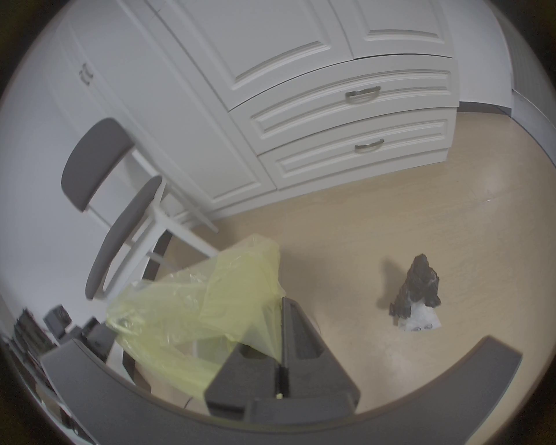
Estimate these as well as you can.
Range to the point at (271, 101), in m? Roughly 0.365 m.
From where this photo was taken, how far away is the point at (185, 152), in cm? Roughly 50.9 cm.
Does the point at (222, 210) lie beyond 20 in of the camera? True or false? True.
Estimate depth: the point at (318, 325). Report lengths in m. Roughly 0.362 m.
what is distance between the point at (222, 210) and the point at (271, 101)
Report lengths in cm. Roughly 60.1 cm.
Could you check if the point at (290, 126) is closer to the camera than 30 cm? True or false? False.
